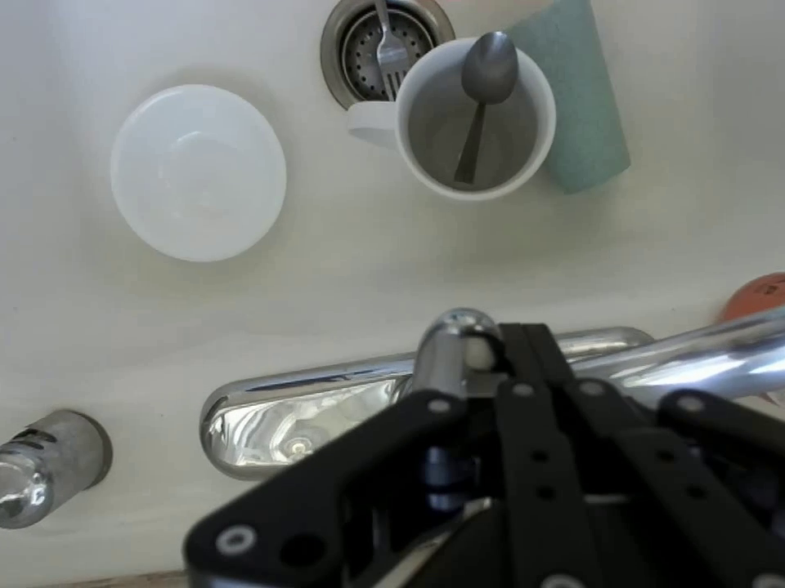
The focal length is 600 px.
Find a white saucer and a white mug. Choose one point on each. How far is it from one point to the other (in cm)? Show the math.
White saucer: at (195, 153), depth ≈ 48.6 cm
White mug: at (417, 125), depth ≈ 41.1 cm
Offset in the image plane ≈ 17.9 cm
Depth offset = 48.6 - 41.1 = 7.5 cm
Distance = √(offset in the image plane² + depth offset²) = √(17.9² + 7.5²) = 19.4 cm
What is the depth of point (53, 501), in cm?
29.2
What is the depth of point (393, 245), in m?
0.504
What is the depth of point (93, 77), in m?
0.484
